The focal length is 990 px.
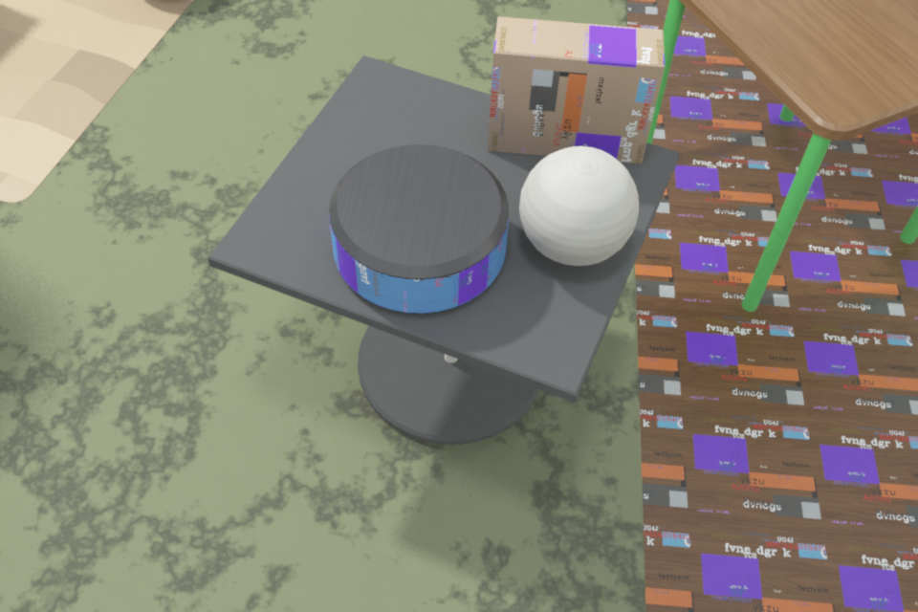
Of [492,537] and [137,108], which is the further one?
[137,108]

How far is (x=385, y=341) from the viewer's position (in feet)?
2.08

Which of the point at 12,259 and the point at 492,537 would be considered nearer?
the point at 492,537

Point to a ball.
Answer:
[579, 206]

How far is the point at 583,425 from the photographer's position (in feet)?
2.00

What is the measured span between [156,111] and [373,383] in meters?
0.31

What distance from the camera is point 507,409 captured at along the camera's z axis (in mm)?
606

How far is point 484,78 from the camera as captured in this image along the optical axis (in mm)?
801

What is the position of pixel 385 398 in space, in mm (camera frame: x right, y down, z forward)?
(-45, 57, 609)

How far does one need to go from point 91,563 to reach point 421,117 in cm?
30.9

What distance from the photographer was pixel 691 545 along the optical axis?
1.53 m

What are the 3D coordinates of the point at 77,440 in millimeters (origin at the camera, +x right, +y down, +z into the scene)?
(-230, 81, 595)

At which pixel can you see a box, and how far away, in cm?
(574, 87), 49.3 cm

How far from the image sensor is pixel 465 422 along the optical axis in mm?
600

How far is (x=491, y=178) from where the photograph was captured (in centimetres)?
47.4

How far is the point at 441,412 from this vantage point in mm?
603

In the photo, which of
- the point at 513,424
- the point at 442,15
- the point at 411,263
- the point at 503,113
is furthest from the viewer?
the point at 442,15

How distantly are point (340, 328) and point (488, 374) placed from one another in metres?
0.10

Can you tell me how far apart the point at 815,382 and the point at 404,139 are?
136.9 centimetres
